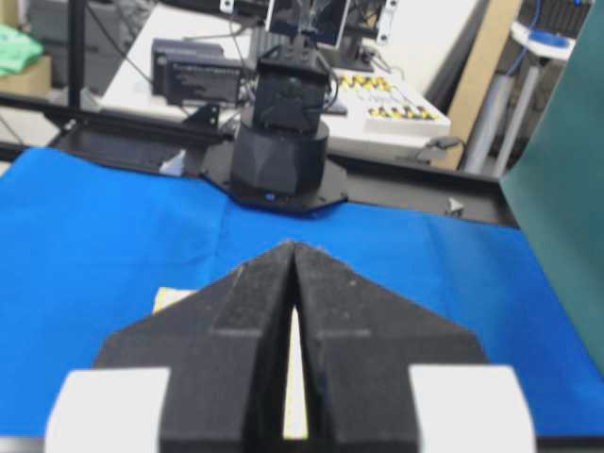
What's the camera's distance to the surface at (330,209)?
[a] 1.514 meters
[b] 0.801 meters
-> b
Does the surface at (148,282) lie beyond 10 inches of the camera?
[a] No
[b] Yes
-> b
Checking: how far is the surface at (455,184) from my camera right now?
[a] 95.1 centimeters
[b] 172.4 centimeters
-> a
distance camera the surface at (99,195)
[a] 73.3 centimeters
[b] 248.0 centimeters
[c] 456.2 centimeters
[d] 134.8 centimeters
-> a
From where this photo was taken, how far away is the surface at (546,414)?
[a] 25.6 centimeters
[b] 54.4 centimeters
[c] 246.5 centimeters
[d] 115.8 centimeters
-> b
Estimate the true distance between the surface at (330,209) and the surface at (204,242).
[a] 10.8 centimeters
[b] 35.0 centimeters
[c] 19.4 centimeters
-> c
